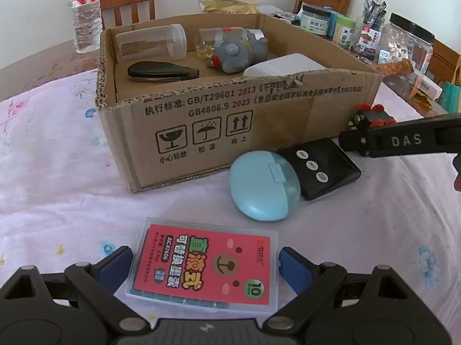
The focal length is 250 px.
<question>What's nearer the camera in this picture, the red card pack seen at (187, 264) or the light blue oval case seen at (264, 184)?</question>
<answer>The red card pack.</answer>
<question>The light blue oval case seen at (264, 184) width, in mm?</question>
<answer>Approx. 50 millimetres.</answer>
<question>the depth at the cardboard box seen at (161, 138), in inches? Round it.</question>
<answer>Approx. 6 inches.</answer>
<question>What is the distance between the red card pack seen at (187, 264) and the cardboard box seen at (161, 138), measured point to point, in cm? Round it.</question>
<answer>Approx. 8 centimetres.</answer>
